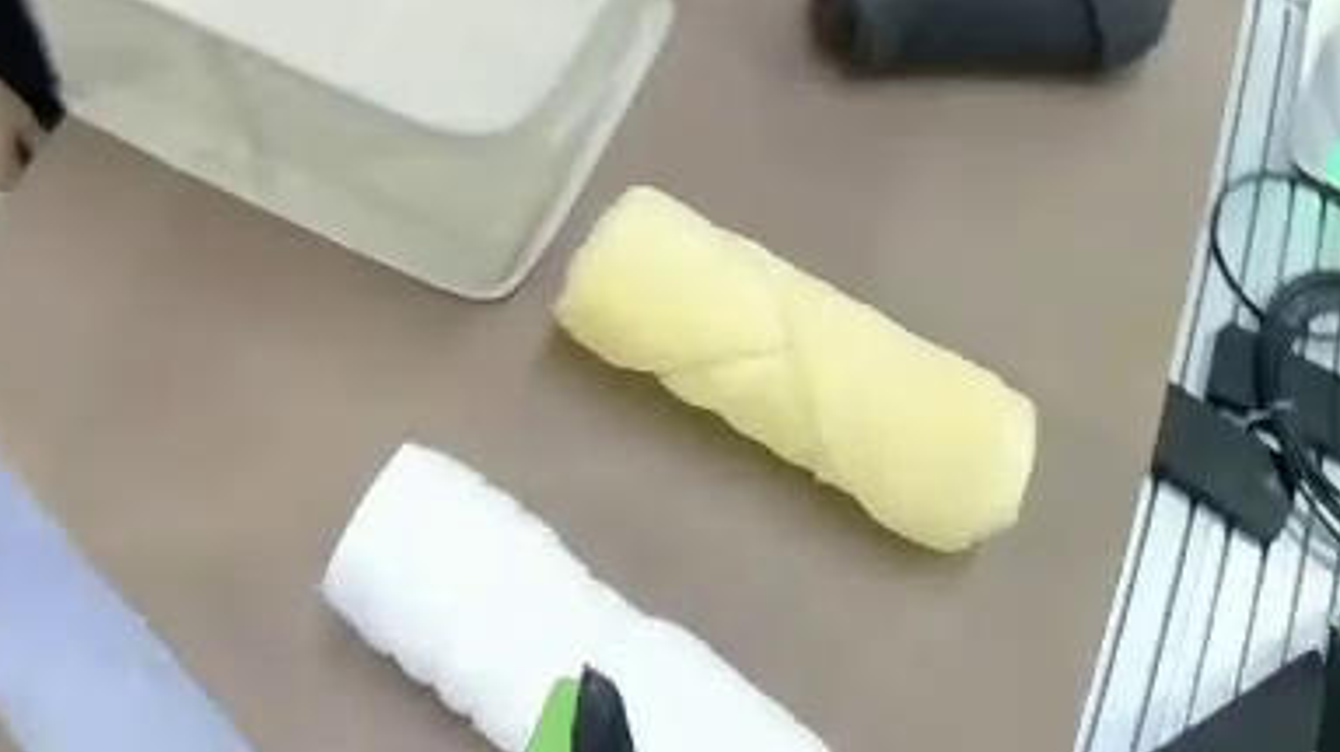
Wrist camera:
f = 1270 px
less depth (the yellow roll near column 683, row 302 vs the blue towel near column 106, row 715) = the blue towel
longest extent of the yellow roll near column 683, row 302 = 9 inches
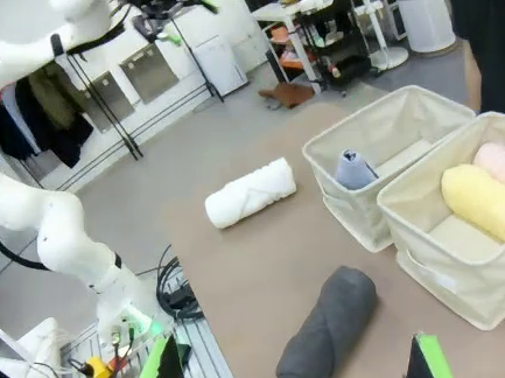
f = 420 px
less depth (the yellow towel near column 493, row 207 vs the white towel near column 271, row 183) = the yellow towel
longest extent of the white towel near column 271, row 183 = 8 inches
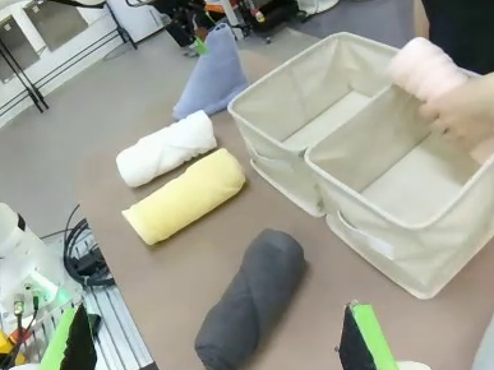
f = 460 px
less depth (the white towel near column 171, row 147 vs the yellow towel near column 213, row 179) = the yellow towel
